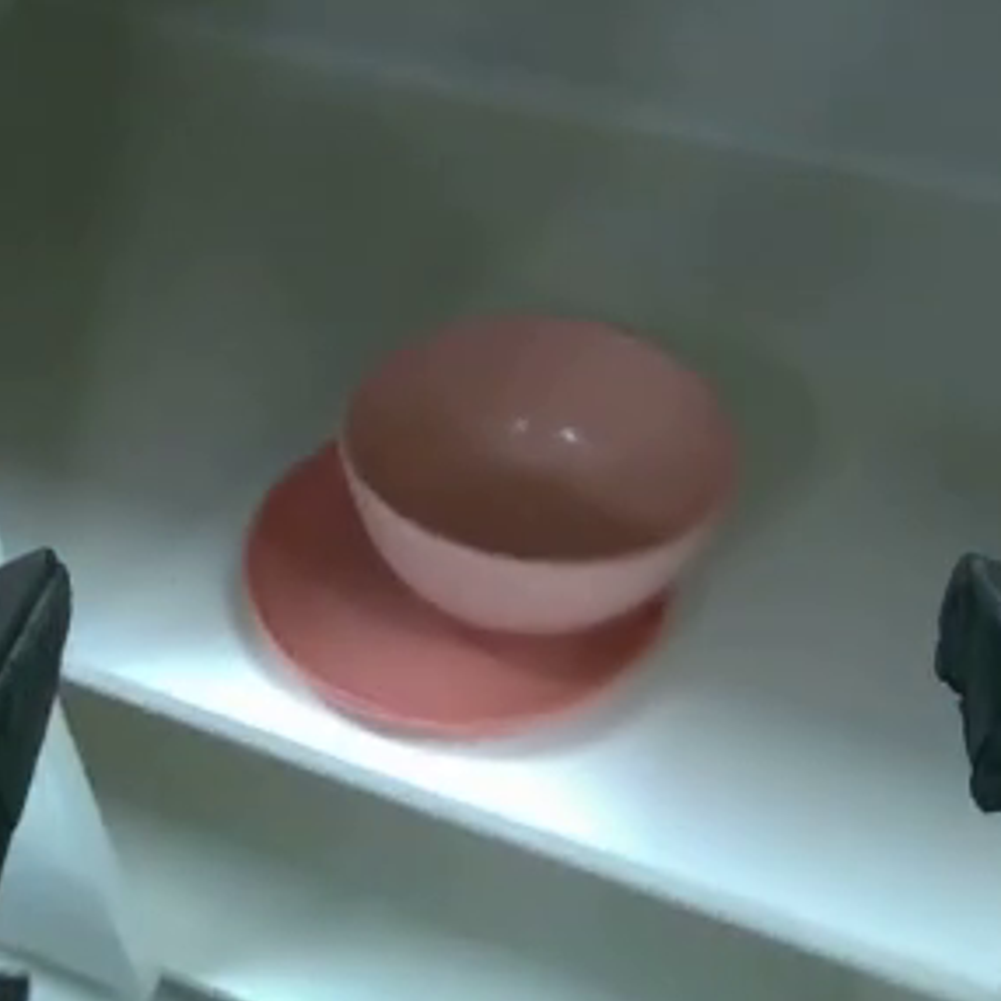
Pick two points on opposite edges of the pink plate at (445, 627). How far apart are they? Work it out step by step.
Actual size ≈ 15.0 cm
Edges: (250, 538), (594, 696)
Size in the image = √((594 − 250)² + (696 − 538)²) = 379 px
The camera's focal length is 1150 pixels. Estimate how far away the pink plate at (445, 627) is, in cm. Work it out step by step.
Depth = focal length × actual size ÷ size in the image = 1150 × 15.0 ÷ 379 = 45.5 cm
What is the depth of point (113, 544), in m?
0.475
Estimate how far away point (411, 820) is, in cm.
69.8
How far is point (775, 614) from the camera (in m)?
0.449
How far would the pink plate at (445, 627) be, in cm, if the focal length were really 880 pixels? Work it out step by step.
Depth = focal length × actual size ÷ size in the image = 880 × 15.0 ÷ 379 = 34.8 cm
